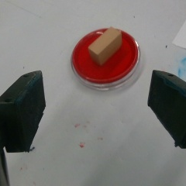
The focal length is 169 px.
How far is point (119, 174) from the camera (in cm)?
15.2
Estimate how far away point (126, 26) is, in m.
0.22
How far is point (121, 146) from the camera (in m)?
0.16
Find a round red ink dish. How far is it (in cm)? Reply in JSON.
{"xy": [97, 67], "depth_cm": 18.9}
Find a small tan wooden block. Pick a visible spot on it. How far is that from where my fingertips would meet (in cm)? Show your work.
Where the fingertips would meet: pixel (95, 85), depth ≈ 10.8 cm
Small tan wooden block: pixel (106, 46), depth ≈ 16.9 cm
Forward = object depth - fingertip depth = 16.9 - 10.8 = 6.1 cm
Right of the fingertips ≈ 1.3 cm
Down from the fingertips ≈ -4.2 cm
Straight-line distance = √(forward² + right² + down²) = √(6.1² + 1.3² + (-4.2)²) = 7.5 cm
